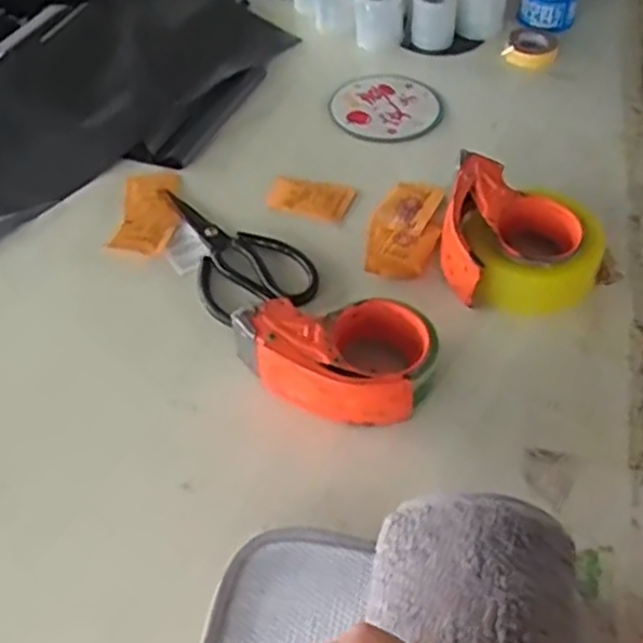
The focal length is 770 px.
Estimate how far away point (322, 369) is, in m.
0.596
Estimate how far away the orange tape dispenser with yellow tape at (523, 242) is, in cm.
72.2
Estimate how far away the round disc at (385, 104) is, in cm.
93.4
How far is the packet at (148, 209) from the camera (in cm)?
78.2
